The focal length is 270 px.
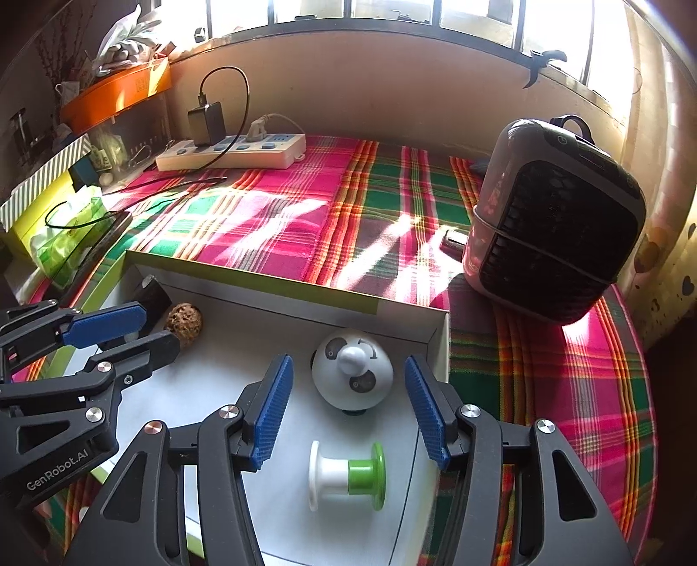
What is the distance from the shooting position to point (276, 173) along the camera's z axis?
0.297 m

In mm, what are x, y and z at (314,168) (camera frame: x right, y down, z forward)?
(-40, -155, 308)

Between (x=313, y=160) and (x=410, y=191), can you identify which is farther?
(x=313, y=160)

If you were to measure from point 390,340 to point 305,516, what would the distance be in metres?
0.112

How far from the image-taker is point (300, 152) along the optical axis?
13.00 inches

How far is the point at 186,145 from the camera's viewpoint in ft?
1.119

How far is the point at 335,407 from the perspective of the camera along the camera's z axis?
13.3cm

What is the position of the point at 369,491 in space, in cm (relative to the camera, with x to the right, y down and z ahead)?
(0.9, 8.2, 8.7)

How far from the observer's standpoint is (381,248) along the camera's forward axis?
214mm

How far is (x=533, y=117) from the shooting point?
28.9 cm

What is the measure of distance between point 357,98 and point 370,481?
1.573 feet

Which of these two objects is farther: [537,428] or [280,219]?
[280,219]

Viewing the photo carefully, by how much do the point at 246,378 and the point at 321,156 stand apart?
1.000ft

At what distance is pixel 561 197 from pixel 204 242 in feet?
0.882

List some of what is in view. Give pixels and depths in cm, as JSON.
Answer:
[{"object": "white-and-green spool", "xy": [347, 474], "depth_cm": 9.1}, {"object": "small heater", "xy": [557, 217], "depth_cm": 11.0}]

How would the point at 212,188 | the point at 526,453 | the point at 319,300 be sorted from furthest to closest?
the point at 212,188, the point at 319,300, the point at 526,453

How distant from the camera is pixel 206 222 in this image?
0.233m

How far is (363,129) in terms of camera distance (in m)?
0.398
